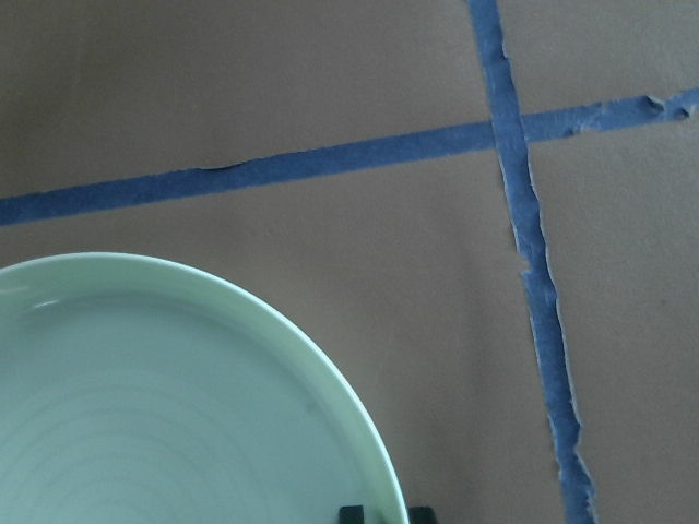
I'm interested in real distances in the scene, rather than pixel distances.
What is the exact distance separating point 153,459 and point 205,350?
0.037 m

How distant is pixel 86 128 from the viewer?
17.6cm

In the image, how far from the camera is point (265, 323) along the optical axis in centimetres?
15.6

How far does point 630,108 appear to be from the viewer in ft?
0.541

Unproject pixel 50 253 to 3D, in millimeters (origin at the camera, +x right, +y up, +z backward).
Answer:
(-101, 4, -171)

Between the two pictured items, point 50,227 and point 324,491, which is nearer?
point 324,491

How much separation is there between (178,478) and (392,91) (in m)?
0.142

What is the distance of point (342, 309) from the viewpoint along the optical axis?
162 millimetres

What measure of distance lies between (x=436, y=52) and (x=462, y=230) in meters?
0.061

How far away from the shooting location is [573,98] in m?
0.166

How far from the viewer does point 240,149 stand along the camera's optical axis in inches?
6.75

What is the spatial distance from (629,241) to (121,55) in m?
0.182

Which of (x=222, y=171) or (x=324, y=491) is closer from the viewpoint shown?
(x=324, y=491)

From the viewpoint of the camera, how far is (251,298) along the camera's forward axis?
0.157 m

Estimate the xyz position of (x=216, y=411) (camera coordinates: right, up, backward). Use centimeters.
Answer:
(-4.1, -4.5, -15.7)

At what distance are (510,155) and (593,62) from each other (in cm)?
4.2

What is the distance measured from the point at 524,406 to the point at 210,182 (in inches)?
4.88

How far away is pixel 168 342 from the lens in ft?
0.523

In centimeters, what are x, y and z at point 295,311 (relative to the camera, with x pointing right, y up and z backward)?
(-1.8, -1.5, -16.3)

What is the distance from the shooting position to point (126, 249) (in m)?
0.170
